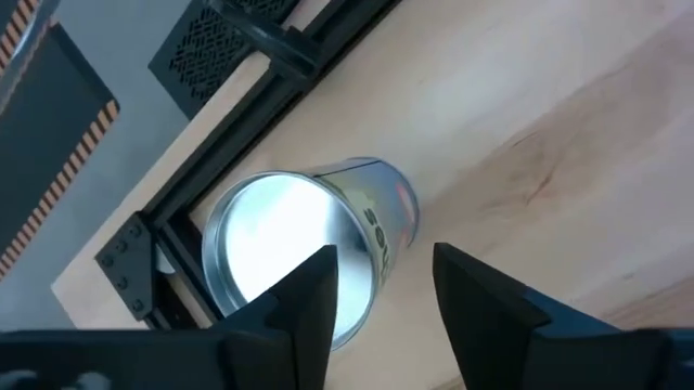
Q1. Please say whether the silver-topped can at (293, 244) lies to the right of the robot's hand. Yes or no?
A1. no

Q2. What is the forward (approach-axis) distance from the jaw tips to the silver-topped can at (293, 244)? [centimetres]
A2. about 1.7 cm

